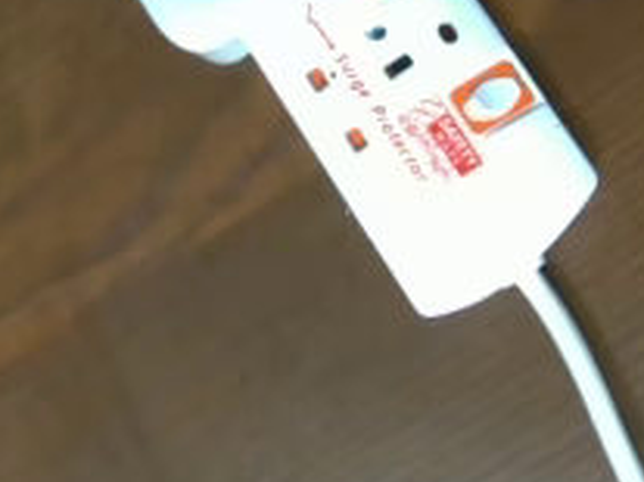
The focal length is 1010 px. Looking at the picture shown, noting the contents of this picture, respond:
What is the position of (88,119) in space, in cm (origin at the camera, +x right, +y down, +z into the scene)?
(-8.4, -4.4, 35.8)

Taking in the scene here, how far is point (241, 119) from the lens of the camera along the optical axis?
34.6 centimetres

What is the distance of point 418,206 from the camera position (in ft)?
1.002

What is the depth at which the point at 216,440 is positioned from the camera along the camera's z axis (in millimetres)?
345

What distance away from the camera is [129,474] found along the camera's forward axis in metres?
0.351

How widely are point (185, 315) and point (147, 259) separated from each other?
0.078 feet

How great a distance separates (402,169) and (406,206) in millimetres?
11

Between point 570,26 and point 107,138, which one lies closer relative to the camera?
point 570,26

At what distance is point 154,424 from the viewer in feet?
1.149

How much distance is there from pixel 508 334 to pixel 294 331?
0.229 ft

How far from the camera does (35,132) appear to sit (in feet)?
1.188

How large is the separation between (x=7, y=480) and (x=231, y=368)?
97 mm

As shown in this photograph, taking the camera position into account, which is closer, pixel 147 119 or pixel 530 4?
pixel 530 4

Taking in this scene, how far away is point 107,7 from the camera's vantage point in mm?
357

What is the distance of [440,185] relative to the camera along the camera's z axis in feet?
0.997

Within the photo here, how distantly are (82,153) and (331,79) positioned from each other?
101mm

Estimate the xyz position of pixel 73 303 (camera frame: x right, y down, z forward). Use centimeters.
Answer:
(-9.0, 2.2, 35.7)

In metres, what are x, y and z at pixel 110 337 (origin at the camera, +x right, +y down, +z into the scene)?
(-0.076, 0.034, 0.354)

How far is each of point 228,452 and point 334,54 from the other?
138 mm

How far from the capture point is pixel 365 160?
30.9 cm
